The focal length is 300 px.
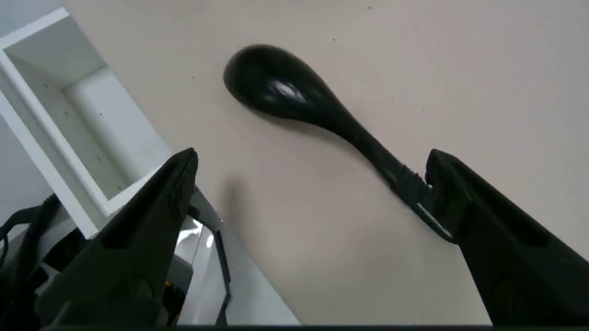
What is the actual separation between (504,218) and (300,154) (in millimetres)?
111

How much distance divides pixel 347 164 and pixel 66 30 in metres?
0.560

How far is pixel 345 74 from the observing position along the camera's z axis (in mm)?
193

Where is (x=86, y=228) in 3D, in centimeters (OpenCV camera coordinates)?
(-26.7, 8.1, 38.8)

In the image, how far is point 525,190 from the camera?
190 millimetres

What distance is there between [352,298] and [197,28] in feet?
0.614

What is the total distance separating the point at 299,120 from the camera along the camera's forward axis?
0.183m

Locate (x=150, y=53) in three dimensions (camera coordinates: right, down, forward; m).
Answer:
(-0.086, -0.069, 0.182)

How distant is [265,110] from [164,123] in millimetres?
60

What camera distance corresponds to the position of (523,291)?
72 mm

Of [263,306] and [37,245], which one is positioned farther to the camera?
[263,306]

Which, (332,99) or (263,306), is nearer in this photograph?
(332,99)

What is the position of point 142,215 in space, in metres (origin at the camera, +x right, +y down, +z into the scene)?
(-0.044, 0.014, 0.087)

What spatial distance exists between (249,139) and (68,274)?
12.0cm

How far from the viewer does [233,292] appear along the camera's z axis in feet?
2.571

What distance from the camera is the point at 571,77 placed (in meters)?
0.213

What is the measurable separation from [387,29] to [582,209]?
0.173 metres

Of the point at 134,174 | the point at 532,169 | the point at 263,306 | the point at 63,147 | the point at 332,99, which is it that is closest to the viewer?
the point at 332,99

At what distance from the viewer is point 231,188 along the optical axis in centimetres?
17.0

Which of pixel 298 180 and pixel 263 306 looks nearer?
pixel 298 180

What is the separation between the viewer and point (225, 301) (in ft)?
2.343

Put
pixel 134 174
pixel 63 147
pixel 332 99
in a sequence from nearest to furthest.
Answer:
pixel 332 99 < pixel 63 147 < pixel 134 174

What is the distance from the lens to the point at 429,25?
208 millimetres
